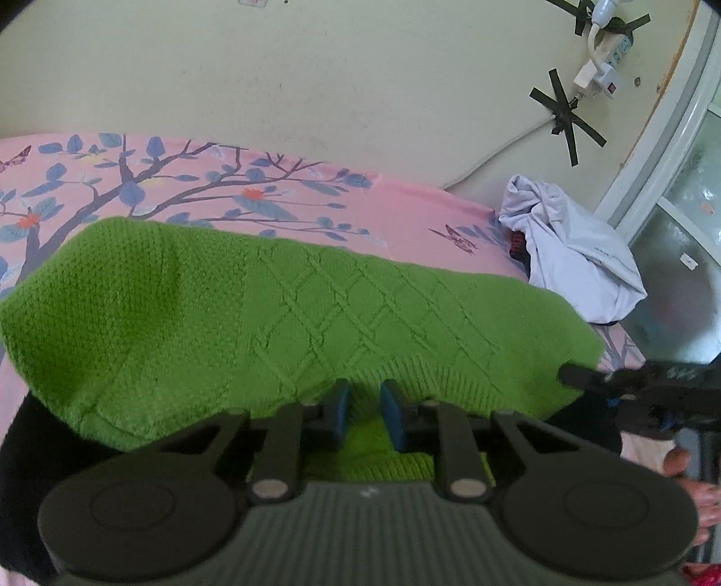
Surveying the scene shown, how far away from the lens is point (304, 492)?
59 mm

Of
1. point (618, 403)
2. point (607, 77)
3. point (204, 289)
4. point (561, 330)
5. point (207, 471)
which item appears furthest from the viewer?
point (607, 77)

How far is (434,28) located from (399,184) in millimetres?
244

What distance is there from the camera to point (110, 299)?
11.6cm

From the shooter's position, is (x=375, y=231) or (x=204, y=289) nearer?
(x=204, y=289)

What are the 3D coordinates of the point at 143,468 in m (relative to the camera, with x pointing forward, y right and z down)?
(0.057, -0.051, 0.036)

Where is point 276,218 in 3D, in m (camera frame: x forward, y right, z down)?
(0.297, -0.086, -0.084)

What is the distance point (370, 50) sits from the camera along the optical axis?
33.0 cm

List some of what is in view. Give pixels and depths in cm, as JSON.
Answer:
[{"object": "green sweater", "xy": [315, 315], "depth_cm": 17.4}]

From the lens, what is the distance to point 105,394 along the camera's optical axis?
0.358 feet

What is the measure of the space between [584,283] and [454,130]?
11.39 inches

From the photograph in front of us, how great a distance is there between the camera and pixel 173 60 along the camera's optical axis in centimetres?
26.8

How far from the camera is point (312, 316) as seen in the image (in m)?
0.174

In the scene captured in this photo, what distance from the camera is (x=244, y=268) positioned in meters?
0.169

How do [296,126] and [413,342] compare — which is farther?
[296,126]

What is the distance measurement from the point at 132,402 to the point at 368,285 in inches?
5.63

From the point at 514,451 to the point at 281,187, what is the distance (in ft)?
1.192

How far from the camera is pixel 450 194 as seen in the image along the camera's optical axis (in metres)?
0.510
